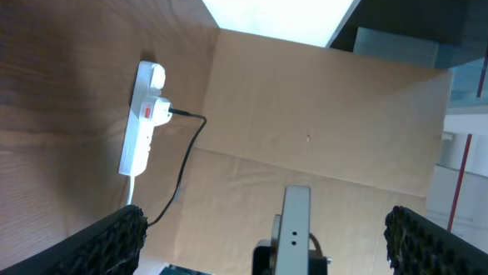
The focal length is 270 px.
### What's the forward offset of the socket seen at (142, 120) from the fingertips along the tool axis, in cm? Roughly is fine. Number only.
35

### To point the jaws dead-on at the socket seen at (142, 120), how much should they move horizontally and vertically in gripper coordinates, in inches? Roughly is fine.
left by 8, then down by 5

